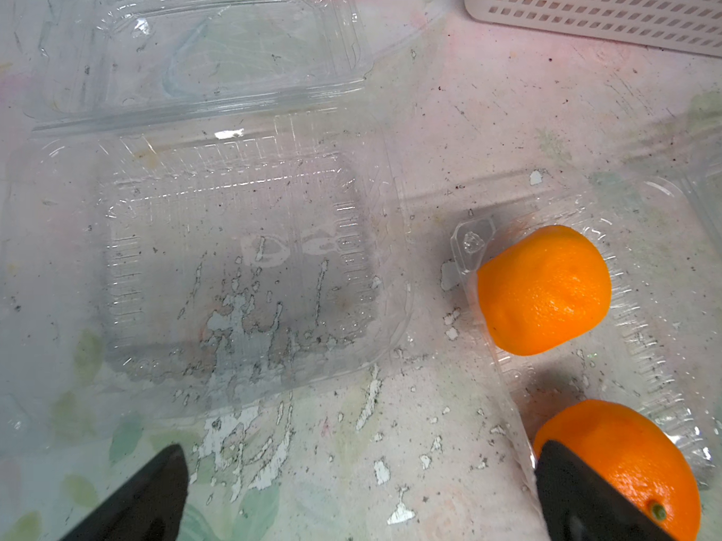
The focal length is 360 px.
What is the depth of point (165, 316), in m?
0.23
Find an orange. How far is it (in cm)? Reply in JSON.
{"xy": [616, 440], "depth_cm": 18.2}
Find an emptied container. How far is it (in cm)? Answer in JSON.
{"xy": [205, 271], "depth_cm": 23.9}
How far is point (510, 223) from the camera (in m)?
0.26
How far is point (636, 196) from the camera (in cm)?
27.5
